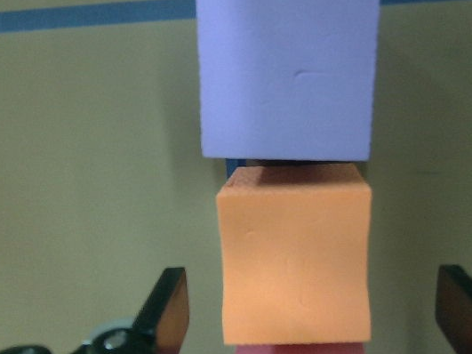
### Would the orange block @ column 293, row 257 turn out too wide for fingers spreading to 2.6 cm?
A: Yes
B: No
A

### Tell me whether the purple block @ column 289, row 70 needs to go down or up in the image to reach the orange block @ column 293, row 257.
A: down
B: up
A

